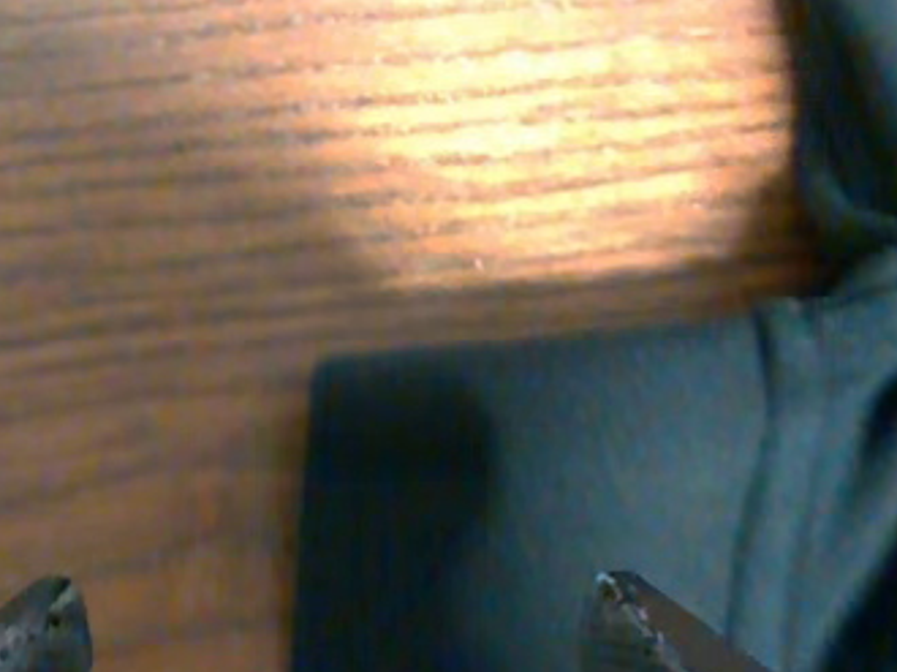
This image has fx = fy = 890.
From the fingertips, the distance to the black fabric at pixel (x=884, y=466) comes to 9.7 cm.
